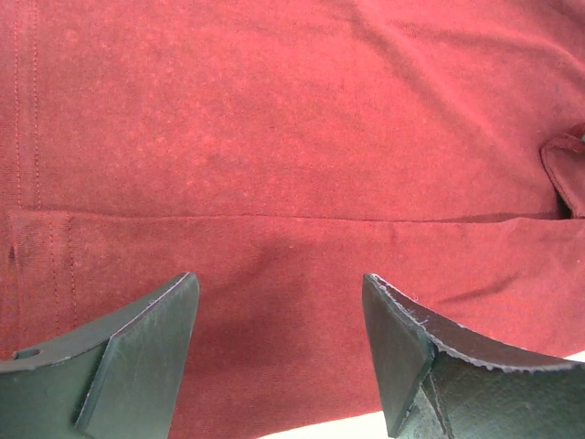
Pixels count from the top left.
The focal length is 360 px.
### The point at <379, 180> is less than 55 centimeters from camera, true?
Yes.

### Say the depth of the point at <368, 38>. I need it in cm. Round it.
Approximately 23 centimeters.

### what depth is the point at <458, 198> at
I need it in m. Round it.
Approximately 0.25 meters.

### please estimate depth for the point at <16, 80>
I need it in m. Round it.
Approximately 0.16 meters.

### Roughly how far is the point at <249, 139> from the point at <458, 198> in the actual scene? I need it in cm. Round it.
Approximately 15 centimeters.

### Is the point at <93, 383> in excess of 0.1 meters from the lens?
No.

